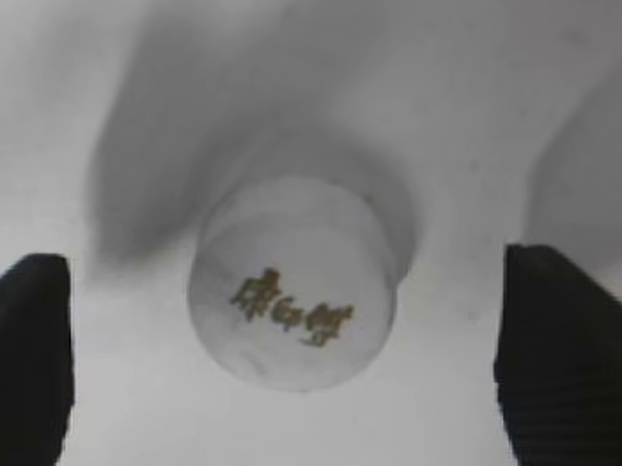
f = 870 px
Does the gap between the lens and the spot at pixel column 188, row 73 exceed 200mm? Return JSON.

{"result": false}

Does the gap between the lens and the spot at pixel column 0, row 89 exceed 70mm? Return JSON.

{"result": true}

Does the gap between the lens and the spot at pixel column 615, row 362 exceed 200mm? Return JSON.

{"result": false}

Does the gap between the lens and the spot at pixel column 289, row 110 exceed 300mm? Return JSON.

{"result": false}

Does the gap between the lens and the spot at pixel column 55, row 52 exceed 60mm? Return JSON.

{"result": true}

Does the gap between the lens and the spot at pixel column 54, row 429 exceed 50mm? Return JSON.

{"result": true}

